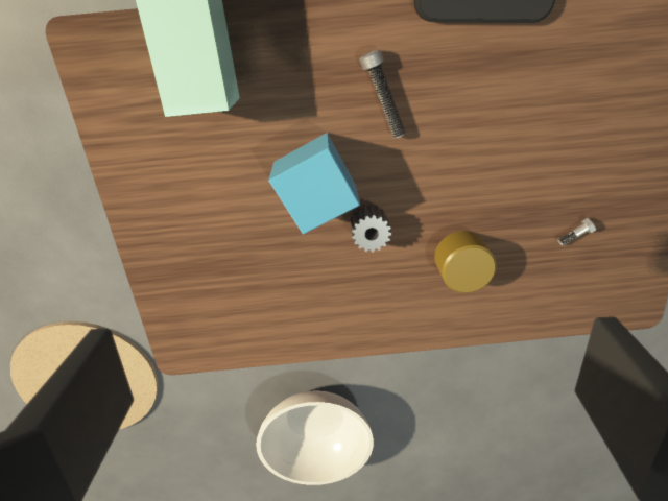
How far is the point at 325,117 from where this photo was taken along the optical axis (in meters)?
0.276

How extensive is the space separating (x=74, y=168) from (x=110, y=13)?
3.63 inches

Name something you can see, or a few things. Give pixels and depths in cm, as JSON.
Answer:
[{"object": "bowl", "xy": [314, 438], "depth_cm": 38.8}, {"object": "block", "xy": [314, 184], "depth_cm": 25.5}, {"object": "cylinder", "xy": [464, 262], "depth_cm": 29.4}, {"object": "bolt", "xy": [383, 91], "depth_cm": 26.1}, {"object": "gear", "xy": [372, 235], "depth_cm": 29.7}]

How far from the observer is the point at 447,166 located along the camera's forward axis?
0.955ft

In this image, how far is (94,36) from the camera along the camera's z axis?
25.3 cm

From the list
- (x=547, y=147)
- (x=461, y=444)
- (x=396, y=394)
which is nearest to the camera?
(x=547, y=147)

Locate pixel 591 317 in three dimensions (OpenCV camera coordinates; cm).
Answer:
(19.1, 5.0, 34.7)

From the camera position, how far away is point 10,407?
36.8 cm

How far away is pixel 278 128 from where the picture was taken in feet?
0.911

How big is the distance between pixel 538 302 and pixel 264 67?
24.5 centimetres

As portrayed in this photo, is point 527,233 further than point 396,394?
No

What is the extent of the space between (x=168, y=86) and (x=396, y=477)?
36.6 centimetres

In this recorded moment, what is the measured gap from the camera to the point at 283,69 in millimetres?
263

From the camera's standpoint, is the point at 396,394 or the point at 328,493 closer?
the point at 396,394

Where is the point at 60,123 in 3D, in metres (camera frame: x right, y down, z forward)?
(-0.158, -0.073, 0.274)

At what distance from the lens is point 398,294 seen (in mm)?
332

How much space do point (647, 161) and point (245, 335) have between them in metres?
0.292

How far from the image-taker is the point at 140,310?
331 mm
